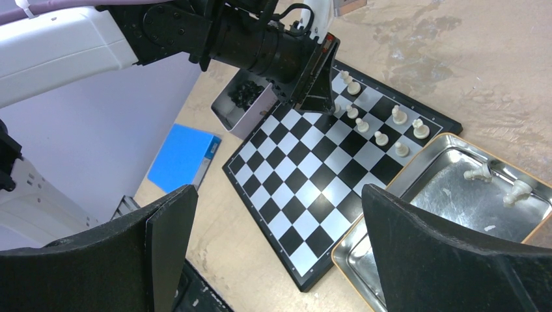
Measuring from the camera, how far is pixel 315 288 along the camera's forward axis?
0.37 metres

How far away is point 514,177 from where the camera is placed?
272mm

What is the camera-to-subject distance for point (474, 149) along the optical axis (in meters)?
0.28

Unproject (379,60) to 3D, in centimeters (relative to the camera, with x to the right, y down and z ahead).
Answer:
(15.5, -15.8, 44.2)

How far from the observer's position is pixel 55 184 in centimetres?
64.5

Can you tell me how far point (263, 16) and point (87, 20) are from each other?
0.15 m

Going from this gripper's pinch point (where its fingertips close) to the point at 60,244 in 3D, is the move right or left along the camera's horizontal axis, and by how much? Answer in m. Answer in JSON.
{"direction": "left", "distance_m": 0.055}

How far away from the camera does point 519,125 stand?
30.3cm

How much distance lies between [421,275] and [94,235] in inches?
3.84

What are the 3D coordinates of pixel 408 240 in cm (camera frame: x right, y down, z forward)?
(4.3, 2.7, 9.5)

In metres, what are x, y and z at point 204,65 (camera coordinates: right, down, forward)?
(-0.080, -0.099, 0.295)

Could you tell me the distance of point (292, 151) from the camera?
45.6 centimetres

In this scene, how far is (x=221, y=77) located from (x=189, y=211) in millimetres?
619

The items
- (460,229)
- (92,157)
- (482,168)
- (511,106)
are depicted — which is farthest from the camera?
(92,157)

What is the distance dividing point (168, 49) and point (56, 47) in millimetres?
87

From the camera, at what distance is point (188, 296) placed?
1.619ft

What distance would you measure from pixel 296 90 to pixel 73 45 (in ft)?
0.72

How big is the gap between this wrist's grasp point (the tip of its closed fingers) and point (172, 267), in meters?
0.06

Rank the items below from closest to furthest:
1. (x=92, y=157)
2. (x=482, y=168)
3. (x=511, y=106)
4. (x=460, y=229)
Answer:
(x=460, y=229) → (x=482, y=168) → (x=511, y=106) → (x=92, y=157)

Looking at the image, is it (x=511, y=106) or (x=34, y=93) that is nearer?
(x=34, y=93)

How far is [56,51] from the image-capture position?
0.763 feet

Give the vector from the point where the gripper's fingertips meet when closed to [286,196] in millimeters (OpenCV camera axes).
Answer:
(10, 39, 280)

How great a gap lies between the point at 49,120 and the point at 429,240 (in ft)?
2.49

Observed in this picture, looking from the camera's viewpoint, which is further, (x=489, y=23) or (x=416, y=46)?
(x=416, y=46)

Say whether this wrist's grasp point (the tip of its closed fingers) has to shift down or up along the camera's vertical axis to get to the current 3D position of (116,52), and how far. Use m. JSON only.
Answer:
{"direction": "up", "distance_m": 0.110}

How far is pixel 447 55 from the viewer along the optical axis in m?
0.38

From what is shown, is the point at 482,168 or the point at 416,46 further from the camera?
the point at 416,46
